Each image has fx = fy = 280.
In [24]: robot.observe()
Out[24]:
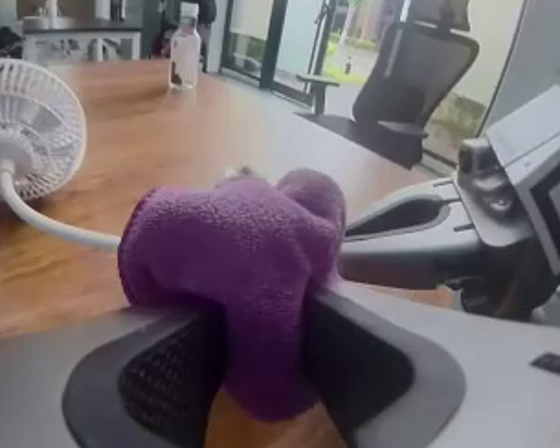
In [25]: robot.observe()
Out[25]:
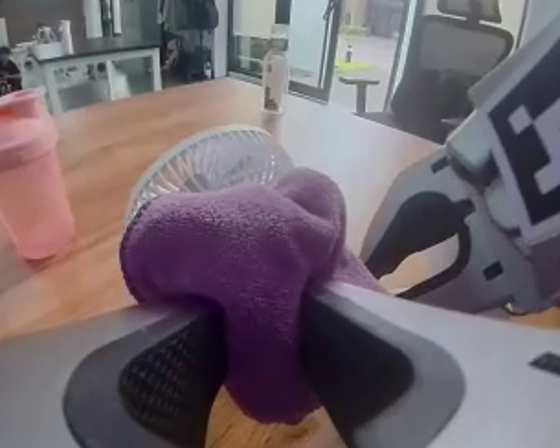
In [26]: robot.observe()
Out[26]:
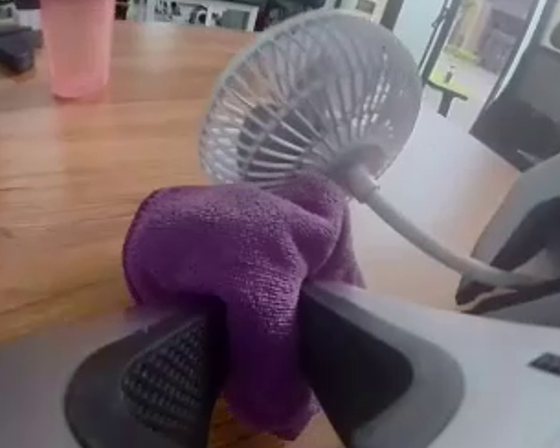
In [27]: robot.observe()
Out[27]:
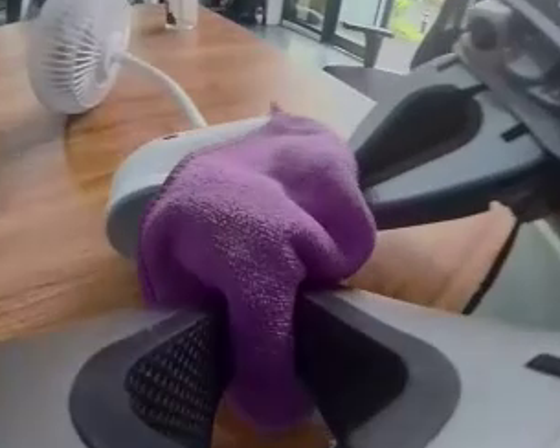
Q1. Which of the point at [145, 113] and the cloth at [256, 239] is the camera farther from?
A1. the point at [145, 113]

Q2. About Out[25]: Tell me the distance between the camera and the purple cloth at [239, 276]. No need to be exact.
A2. around 0.09 meters

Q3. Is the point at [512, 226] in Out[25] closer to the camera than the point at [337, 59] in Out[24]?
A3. yes

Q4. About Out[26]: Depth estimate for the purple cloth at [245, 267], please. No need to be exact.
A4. around 0.09 meters

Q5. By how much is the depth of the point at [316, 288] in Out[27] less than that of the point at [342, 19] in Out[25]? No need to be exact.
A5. 2.30 meters

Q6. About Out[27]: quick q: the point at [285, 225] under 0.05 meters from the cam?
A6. no

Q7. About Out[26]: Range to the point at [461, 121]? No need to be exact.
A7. around 2.40 meters

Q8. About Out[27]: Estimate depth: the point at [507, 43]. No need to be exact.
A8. around 0.09 meters

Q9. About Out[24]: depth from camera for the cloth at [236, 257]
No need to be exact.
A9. around 0.09 meters

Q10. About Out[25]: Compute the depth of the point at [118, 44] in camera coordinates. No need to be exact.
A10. around 1.39 meters

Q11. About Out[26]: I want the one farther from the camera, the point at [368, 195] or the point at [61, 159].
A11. the point at [61, 159]

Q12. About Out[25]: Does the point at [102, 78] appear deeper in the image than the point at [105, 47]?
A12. yes

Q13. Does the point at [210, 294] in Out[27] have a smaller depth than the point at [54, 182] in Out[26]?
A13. yes

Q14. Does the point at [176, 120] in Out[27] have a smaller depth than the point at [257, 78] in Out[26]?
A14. no

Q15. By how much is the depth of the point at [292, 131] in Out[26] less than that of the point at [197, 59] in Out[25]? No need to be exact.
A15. 3.08 meters

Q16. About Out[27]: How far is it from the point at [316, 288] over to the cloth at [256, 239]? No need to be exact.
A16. around 0.03 meters

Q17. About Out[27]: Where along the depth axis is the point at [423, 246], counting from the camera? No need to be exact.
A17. around 0.21 meters

